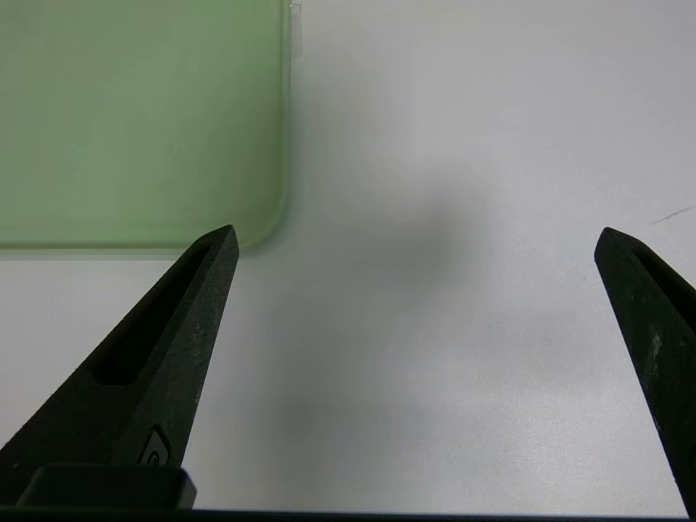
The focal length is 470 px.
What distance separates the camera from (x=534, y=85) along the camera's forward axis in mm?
240

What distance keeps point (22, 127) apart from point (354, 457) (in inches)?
10.70

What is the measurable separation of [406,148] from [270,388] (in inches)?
5.88

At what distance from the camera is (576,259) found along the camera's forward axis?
23.3cm

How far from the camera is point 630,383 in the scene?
22.6cm

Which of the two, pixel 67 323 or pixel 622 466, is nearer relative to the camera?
pixel 622 466

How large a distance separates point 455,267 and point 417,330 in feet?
0.127

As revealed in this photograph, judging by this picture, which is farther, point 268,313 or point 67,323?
point 67,323

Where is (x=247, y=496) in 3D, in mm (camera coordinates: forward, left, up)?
(259, 55, -129)

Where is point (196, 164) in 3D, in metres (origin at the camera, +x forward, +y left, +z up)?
(0.269, 0.084, 0.054)

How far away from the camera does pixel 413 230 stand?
248 millimetres

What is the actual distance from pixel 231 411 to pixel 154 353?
197mm

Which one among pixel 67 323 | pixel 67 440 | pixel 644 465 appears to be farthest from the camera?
pixel 67 323

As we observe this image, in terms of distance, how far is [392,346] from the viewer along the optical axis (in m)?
0.248

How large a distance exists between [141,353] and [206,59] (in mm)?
230

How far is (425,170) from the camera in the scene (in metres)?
0.248

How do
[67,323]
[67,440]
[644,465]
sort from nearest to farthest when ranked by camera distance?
[67,440]
[644,465]
[67,323]

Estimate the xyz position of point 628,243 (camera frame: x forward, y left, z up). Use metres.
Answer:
(0.103, -0.064, 0.004)

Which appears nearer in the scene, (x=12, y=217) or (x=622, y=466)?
(x=622, y=466)

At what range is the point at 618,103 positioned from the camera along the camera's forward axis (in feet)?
0.762

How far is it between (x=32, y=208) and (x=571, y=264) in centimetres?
30.5

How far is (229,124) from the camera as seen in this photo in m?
0.266

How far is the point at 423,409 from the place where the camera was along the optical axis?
0.244m
